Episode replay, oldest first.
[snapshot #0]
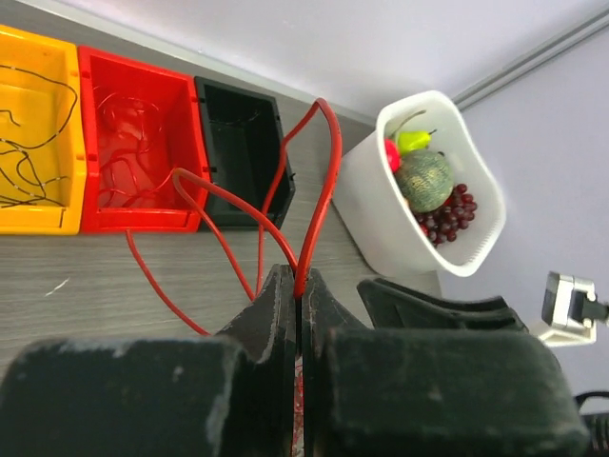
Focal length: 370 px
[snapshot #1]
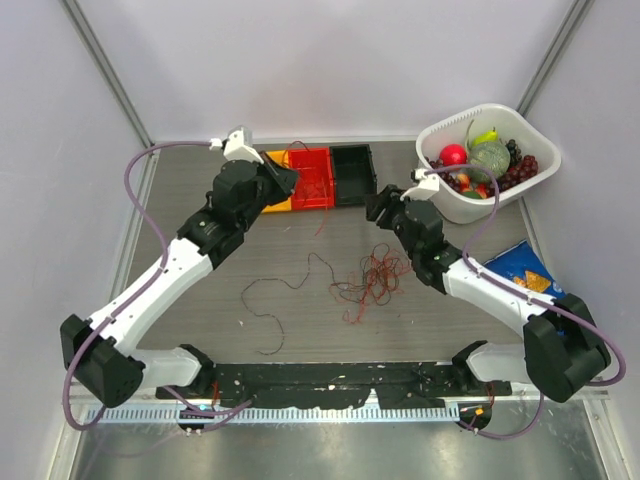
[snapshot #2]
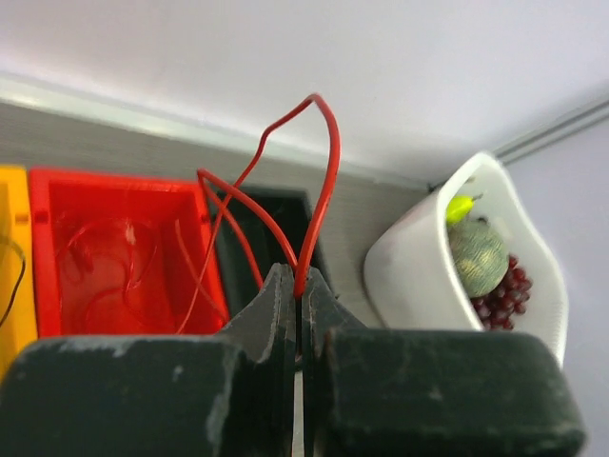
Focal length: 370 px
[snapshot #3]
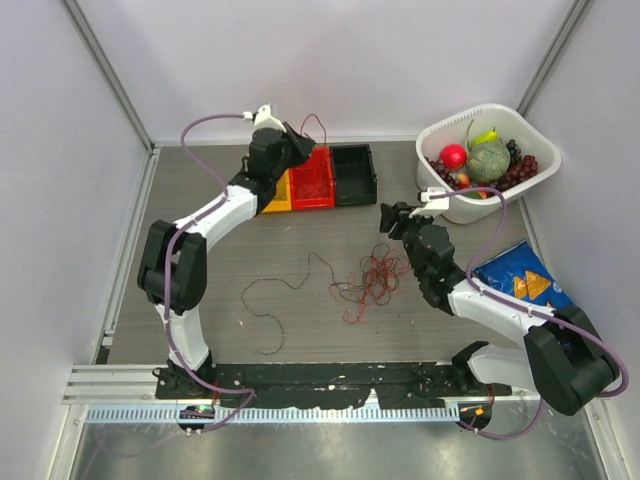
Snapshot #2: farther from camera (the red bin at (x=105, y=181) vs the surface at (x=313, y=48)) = surface at (x=313, y=48)
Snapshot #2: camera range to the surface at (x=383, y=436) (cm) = 2.8
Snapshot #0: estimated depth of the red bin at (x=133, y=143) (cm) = 44.5
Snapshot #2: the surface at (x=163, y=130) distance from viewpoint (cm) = 40.9
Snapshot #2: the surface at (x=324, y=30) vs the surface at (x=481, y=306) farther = surface at (x=481, y=306)
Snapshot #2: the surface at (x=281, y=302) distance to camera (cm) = 10.3
